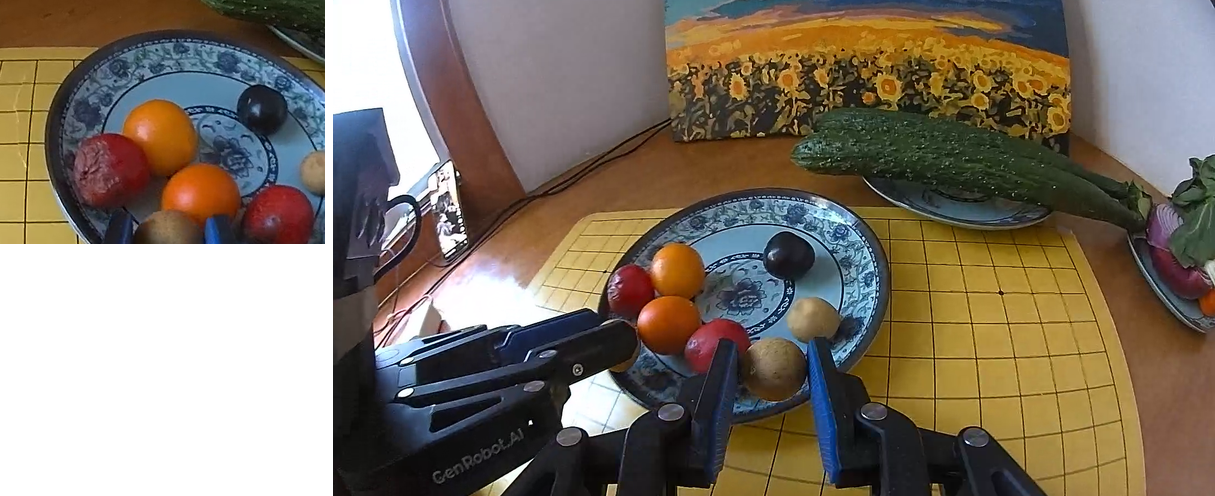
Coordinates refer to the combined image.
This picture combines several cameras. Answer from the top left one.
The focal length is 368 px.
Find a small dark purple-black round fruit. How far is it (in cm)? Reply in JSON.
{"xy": [262, 109], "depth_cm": 19.3}
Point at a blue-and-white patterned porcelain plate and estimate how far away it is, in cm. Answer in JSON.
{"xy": [121, 70], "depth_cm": 21.2}
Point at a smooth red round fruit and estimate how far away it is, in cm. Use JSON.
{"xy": [278, 220], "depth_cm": 14.0}
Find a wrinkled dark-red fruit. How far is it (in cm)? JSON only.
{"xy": [110, 169], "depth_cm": 13.9}
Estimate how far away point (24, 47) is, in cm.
23.6
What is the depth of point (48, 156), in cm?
15.2
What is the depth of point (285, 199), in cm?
14.4
